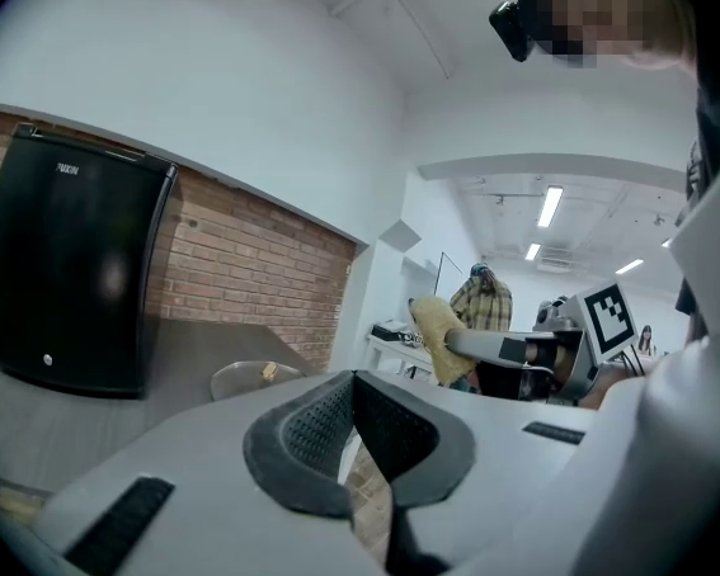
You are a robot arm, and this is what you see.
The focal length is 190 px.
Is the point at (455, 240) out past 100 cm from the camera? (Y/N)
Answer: Y
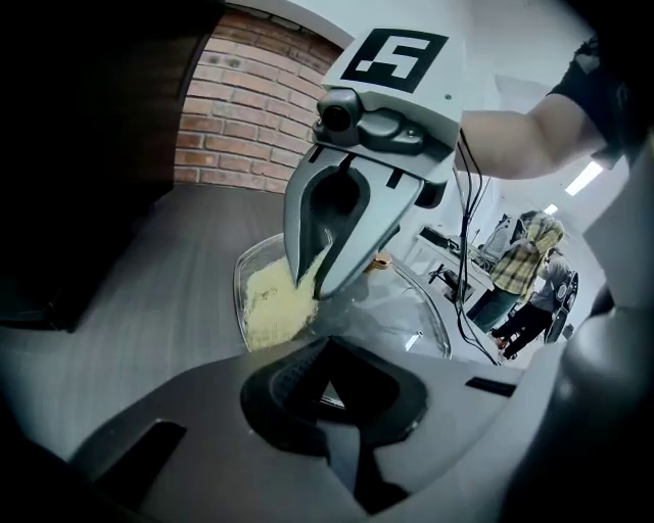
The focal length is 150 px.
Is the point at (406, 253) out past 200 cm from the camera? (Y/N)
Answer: N
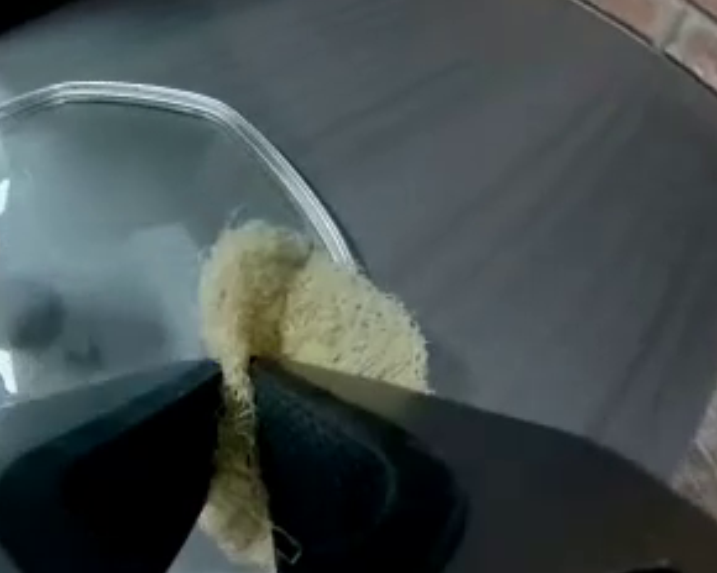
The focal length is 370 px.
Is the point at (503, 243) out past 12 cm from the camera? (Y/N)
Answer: Y
